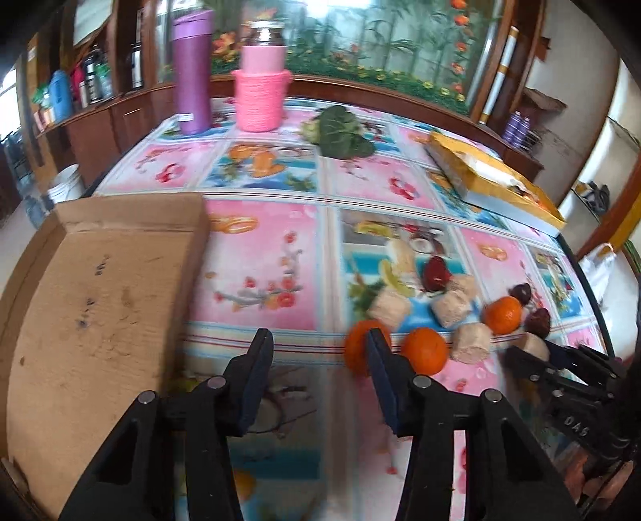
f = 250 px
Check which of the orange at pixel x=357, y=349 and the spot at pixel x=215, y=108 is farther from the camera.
spot at pixel x=215, y=108
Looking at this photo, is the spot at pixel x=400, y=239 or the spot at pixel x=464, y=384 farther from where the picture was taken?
spot at pixel x=400, y=239
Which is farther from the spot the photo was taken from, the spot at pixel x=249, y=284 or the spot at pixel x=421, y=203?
spot at pixel x=421, y=203
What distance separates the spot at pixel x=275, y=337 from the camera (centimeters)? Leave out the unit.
15.1
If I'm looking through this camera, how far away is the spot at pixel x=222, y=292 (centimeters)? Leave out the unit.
16.4
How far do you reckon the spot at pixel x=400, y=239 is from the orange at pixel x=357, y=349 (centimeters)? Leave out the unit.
12.8
